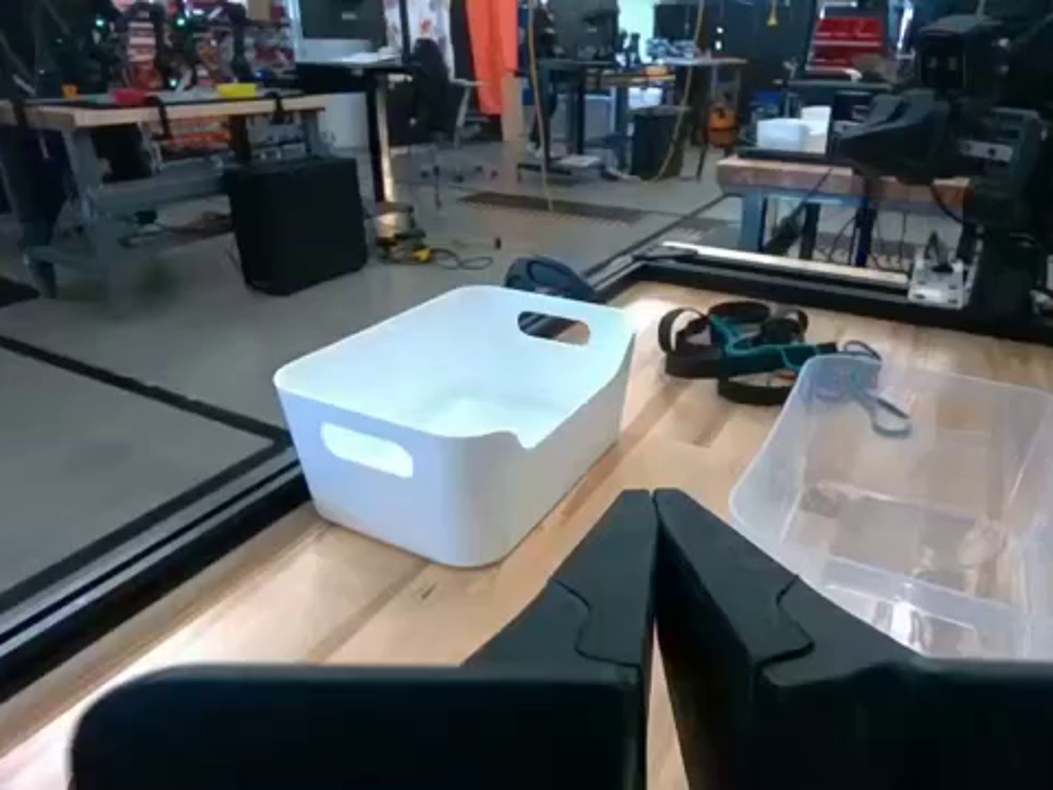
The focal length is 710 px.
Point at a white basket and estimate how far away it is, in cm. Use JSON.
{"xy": [453, 413], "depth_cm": 49.3}
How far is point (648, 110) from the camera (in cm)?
574.8
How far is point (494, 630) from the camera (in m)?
0.320
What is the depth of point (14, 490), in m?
1.893
